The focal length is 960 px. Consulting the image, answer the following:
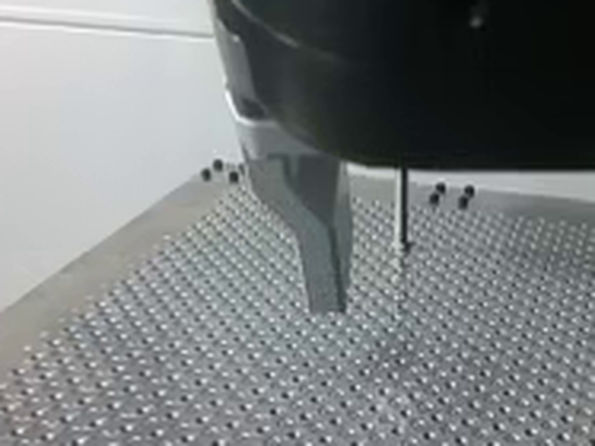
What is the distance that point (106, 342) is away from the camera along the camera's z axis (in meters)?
0.706

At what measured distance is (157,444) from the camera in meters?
0.591

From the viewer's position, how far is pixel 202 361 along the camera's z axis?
676 millimetres

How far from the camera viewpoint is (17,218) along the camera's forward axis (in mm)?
1777

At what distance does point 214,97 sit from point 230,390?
0.944 metres

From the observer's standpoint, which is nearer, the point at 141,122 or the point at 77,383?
the point at 77,383

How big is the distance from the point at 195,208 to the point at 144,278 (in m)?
0.152

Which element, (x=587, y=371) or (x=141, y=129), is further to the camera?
(x=141, y=129)

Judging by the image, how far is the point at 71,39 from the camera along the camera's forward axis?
5.216 ft

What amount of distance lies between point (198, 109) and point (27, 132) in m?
0.324

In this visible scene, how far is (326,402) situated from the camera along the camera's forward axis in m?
0.621

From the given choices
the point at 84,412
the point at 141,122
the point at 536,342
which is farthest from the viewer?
the point at 141,122

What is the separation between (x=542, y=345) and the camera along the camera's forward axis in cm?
67.6

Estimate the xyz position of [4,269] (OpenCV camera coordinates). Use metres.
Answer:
(-0.519, 0.085, 1.837)

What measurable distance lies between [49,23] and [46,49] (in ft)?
0.141

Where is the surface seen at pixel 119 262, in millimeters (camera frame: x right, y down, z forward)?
(-145, 33, 831)

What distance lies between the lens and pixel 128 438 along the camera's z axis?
0.598 meters

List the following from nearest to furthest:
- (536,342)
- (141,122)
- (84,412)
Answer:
(84,412)
(536,342)
(141,122)

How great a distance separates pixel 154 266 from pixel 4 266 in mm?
1086

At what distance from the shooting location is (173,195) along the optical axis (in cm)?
96.7

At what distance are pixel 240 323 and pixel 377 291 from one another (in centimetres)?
11.3

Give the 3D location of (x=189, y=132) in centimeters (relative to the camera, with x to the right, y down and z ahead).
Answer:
(-16.8, -14.3, 157.5)
